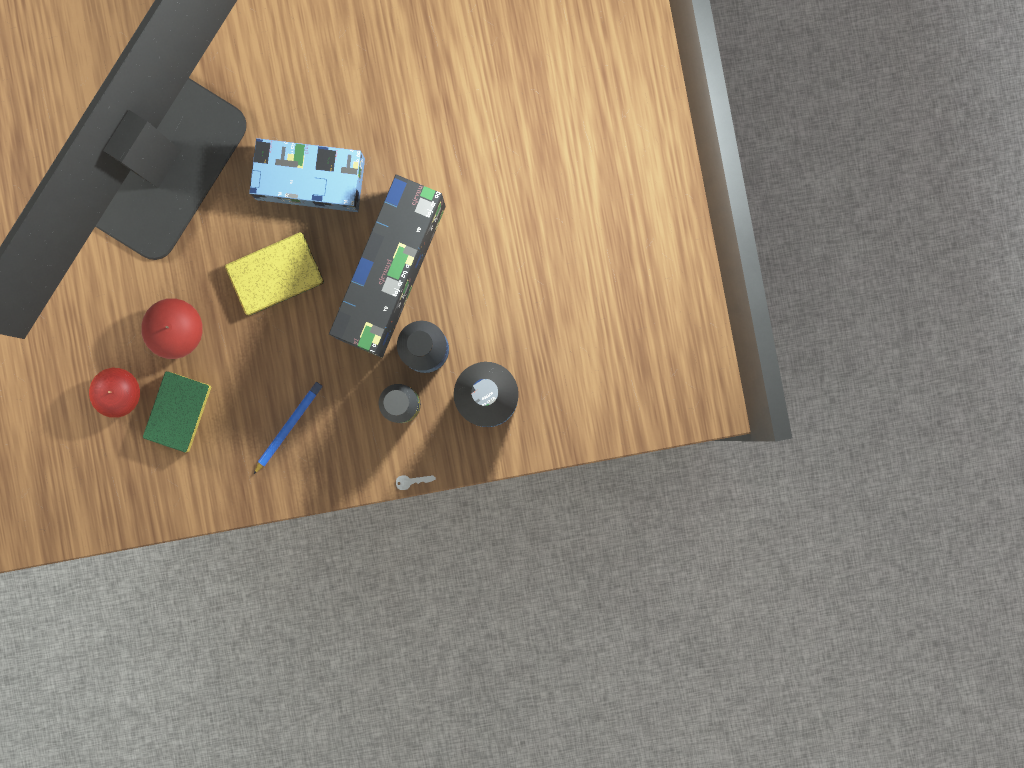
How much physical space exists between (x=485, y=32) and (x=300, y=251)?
361 mm

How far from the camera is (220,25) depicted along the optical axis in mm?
2814

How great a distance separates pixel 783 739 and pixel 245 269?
1.271 metres

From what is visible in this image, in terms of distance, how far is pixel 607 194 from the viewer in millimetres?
2897

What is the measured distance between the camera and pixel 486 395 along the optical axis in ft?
8.499

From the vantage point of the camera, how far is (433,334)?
2744 millimetres

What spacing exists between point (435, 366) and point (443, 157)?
28.7 cm

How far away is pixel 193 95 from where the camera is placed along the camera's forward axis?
2.890 meters

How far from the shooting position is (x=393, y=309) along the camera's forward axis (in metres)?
2.736

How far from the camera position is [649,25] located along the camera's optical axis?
2.902 meters

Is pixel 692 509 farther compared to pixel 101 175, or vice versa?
pixel 692 509

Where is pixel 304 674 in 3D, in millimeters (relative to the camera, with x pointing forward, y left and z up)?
(3619, 325, -455)

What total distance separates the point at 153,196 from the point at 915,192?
4.322 feet

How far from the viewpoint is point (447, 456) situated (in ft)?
9.481

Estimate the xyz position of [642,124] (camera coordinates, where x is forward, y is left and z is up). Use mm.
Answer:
(2899, -164, 325)

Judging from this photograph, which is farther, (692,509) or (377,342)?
(692,509)

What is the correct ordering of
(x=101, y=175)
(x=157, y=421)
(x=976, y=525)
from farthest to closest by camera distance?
1. (x=976, y=525)
2. (x=157, y=421)
3. (x=101, y=175)

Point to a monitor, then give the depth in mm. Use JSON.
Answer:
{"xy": [128, 139], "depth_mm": 2618}
